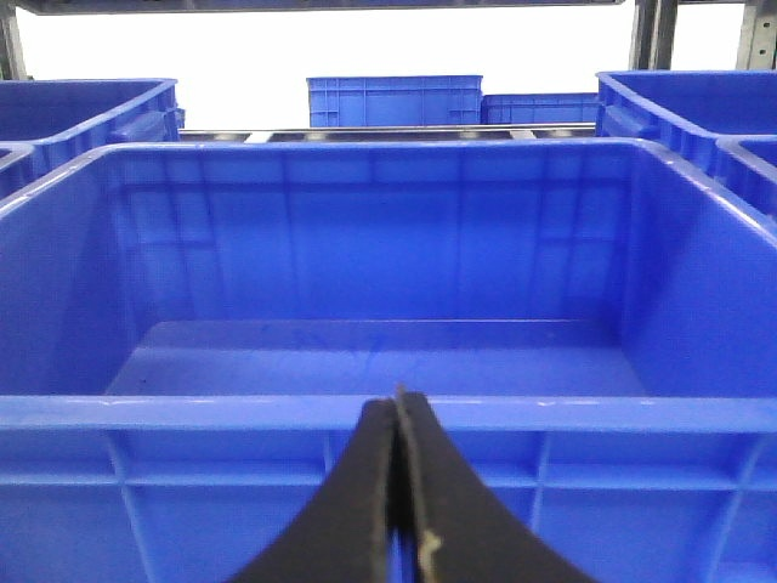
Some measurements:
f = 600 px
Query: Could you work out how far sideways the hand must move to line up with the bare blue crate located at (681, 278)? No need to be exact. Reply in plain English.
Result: The lateral move that lines the hand up with the bare blue crate located at (681, 278) is 7 in right.
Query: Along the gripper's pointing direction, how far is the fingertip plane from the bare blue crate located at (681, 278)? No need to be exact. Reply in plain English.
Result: The approach depth from the fingertips to the bare blue crate located at (681, 278) is about 10 in.
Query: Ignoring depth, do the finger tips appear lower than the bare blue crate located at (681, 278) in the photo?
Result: Yes.
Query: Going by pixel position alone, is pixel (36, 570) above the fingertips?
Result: No.
